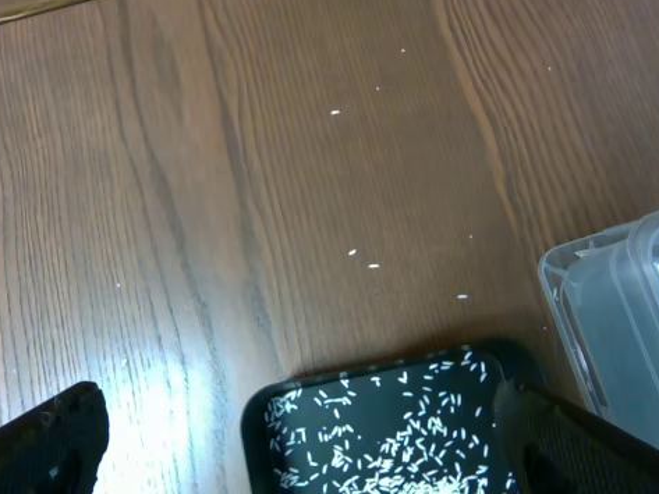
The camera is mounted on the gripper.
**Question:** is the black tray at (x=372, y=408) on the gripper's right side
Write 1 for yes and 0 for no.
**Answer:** 1

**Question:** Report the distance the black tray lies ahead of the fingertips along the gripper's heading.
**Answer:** 15.9 centimeters

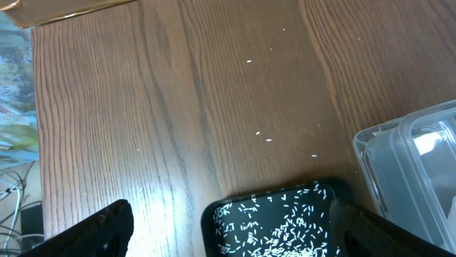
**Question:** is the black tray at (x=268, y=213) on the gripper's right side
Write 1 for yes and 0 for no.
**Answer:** 1

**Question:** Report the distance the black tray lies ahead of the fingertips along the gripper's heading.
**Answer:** 15.9 centimeters

